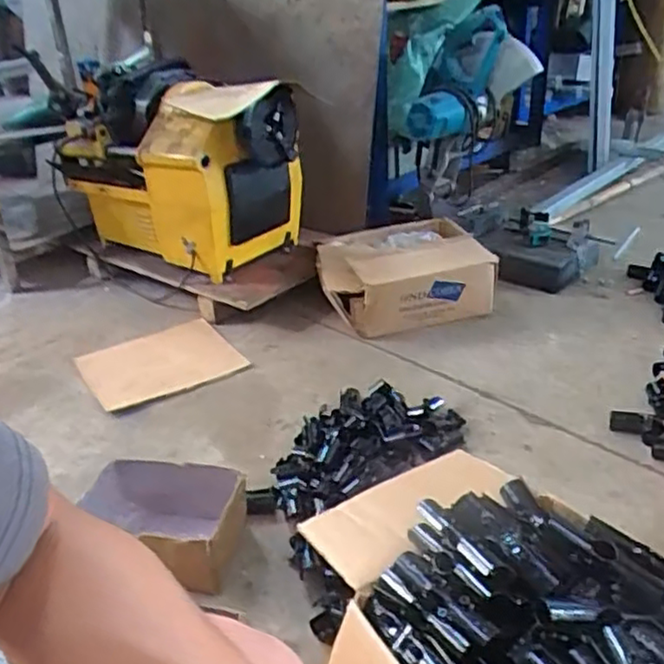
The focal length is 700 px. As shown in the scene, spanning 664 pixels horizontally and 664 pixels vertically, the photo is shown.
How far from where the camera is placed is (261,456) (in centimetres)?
116.5

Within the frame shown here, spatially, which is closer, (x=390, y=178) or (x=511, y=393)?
(x=511, y=393)

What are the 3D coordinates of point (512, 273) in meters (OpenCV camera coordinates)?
(0.465, -0.151, 1.789)

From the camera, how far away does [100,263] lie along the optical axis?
188.5 centimetres

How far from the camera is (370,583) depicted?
75.1 cm

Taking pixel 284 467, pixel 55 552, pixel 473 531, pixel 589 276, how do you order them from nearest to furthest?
1. pixel 55 552
2. pixel 473 531
3. pixel 284 467
4. pixel 589 276

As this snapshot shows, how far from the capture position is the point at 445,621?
0.682m

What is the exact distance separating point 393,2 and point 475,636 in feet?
6.195

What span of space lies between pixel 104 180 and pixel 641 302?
1.340 m

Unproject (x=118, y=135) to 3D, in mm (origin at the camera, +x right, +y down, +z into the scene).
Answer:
(-514, -473, 1674)

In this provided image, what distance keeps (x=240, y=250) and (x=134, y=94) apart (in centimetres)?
47.3

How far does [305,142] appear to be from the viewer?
188.7 cm

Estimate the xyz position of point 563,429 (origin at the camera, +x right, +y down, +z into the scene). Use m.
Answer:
(0.401, 0.169, 1.202)

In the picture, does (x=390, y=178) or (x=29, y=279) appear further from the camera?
(x=390, y=178)

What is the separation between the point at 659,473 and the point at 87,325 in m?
1.248

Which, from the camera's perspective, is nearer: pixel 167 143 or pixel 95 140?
pixel 167 143

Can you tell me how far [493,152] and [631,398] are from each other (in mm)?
1458

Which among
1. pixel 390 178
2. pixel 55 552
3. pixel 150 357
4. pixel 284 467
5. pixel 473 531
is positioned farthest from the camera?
pixel 390 178

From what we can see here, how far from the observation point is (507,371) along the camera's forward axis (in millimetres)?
1381

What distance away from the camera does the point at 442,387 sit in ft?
4.438

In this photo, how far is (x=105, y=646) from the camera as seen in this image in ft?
0.965

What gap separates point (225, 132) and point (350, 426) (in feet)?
2.548

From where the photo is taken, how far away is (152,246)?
174.5 centimetres
